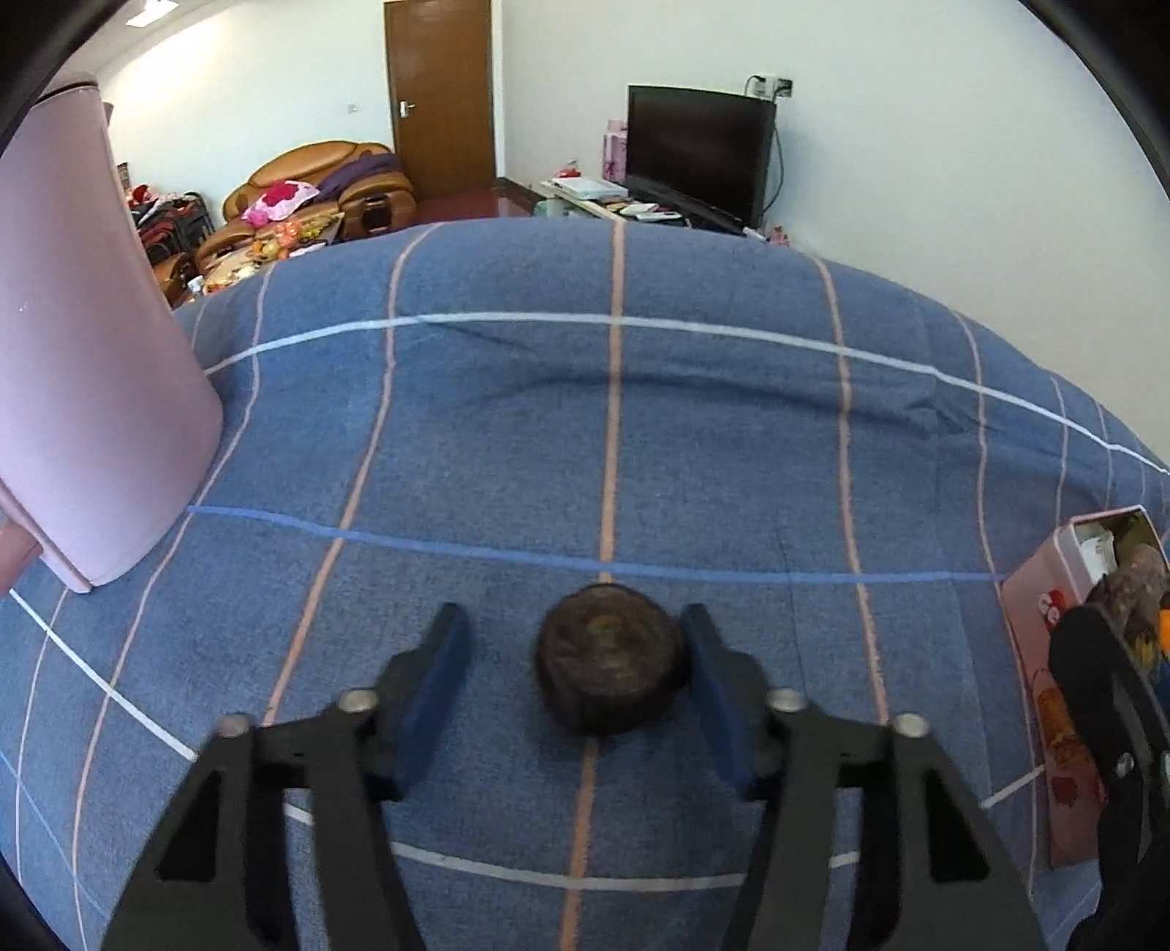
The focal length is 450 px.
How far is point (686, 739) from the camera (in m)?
0.103
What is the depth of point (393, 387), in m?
0.164
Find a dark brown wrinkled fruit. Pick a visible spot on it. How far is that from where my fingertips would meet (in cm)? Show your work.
Where the fingertips would meet: pixel (571, 617), depth: about 13.1 cm
Dark brown wrinkled fruit: pixel (611, 655), depth: about 9.7 cm
Forward = object depth - fingertip depth = 9.7 - 13.1 = -3.4 cm
Right of the fingertips: about 0.9 cm
Down from the fingertips: about 0.0 cm
Distance = sqrt(forward^2 + right^2 + down^2) = sqrt((-3.4)^2 + 0.9^2 + 0.0^2) = 3.5 cm
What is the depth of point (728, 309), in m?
0.149
